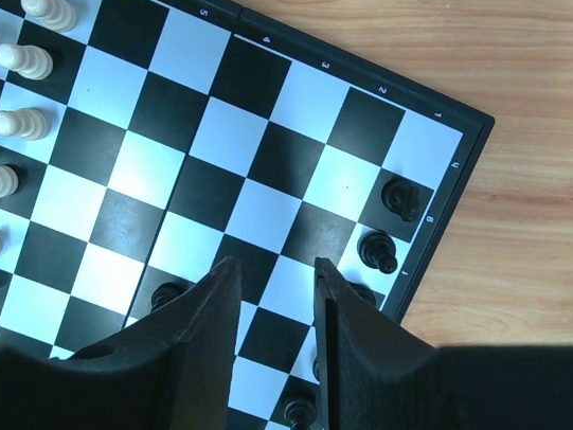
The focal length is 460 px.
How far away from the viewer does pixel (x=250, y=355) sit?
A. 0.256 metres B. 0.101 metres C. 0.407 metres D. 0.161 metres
A.

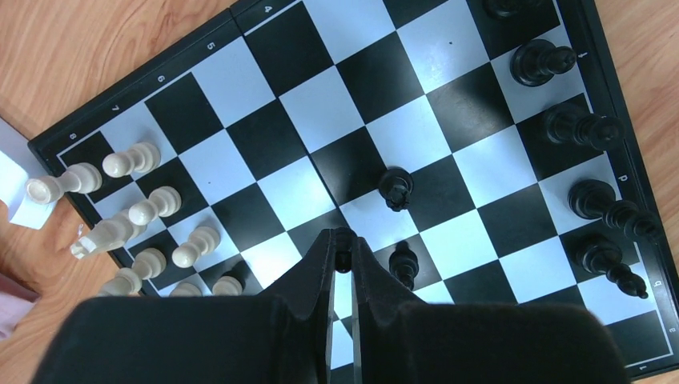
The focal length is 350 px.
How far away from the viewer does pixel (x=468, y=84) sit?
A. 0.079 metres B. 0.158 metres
B.

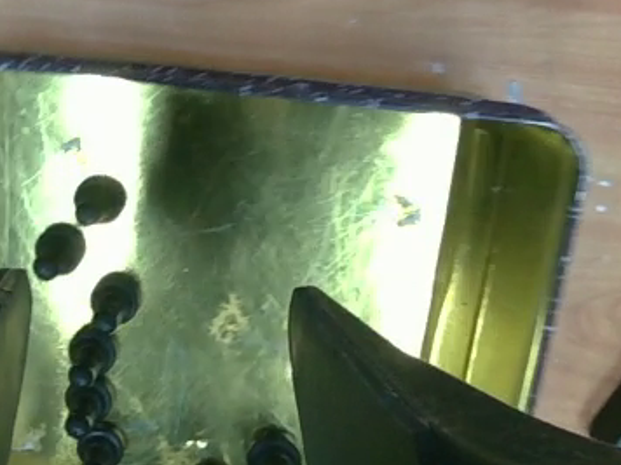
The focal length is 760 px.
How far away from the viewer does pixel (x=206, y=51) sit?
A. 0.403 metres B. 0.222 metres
B.

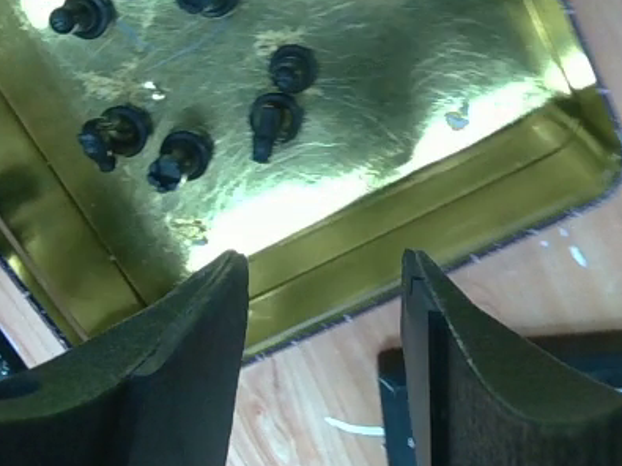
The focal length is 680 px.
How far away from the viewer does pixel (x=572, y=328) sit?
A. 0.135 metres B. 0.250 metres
B.

